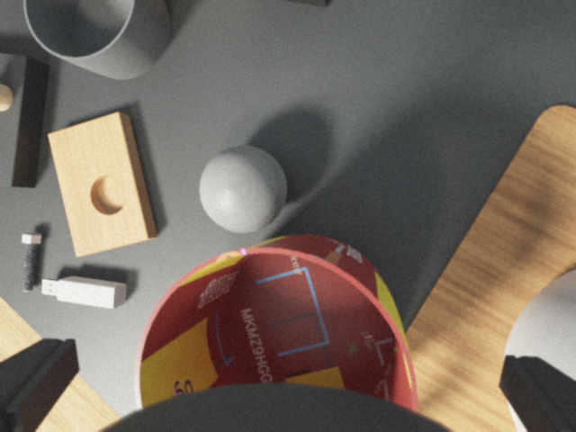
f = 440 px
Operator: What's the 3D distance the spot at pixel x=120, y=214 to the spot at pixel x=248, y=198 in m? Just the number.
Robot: 0.088
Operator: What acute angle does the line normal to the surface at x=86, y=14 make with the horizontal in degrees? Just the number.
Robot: 90
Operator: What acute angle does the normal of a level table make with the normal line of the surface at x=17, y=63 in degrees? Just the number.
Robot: 0
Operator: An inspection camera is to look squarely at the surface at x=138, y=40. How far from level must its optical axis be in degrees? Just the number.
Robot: 1
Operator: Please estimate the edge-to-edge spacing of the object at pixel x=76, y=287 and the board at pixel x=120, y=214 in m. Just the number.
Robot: 0.014
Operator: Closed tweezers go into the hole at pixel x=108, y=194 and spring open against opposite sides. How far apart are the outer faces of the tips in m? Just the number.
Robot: 0.023
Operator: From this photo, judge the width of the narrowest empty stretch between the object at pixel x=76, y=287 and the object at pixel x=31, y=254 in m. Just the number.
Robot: 0.010
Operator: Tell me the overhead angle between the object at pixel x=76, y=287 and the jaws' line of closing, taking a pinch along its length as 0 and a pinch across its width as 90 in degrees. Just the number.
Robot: 3
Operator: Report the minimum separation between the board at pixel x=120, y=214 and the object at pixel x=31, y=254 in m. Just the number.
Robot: 0.024
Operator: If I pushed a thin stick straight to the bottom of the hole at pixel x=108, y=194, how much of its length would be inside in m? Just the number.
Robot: 0.007
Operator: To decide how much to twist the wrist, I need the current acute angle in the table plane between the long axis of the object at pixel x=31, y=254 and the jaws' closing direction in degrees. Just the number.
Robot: 84
